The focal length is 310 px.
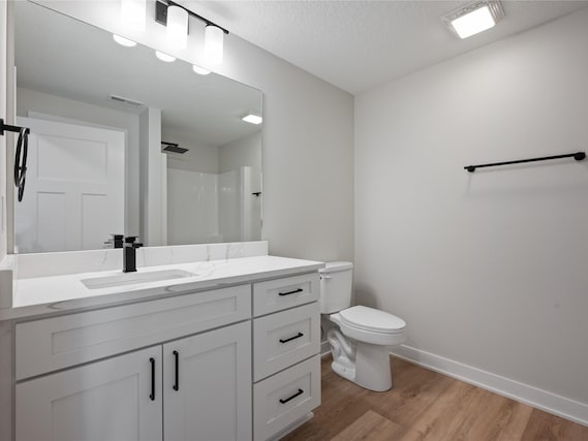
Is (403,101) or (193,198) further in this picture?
(403,101)

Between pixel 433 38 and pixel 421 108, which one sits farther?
pixel 421 108

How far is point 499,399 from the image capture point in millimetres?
1840

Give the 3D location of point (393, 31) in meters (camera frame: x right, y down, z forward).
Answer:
(0.61, -1.16, 1.85)

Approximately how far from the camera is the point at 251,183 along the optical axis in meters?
2.02

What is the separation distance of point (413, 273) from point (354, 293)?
60 cm

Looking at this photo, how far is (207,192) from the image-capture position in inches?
72.4

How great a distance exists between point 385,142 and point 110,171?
1.99 meters

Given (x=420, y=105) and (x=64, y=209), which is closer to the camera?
(x=64, y=209)

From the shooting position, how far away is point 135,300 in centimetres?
102

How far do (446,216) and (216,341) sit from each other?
1771mm

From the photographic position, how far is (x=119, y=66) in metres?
1.51

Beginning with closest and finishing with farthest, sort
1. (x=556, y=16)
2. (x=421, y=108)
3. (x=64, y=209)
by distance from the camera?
1. (x=64, y=209)
2. (x=556, y=16)
3. (x=421, y=108)

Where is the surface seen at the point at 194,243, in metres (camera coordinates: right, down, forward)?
(-0.56, 0.13, 1.77)

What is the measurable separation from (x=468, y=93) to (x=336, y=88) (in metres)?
1.03

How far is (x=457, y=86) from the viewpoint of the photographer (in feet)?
6.91

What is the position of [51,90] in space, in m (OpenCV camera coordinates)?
(-1.04, -0.56, 1.35)

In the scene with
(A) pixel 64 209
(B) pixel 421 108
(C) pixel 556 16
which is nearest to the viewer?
(A) pixel 64 209

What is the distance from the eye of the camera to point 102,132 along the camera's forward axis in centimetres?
147

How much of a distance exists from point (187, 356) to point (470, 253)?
187 cm

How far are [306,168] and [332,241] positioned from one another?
0.64m

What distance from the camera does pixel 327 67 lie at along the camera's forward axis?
2.29 meters

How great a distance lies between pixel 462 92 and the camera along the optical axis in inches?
81.9
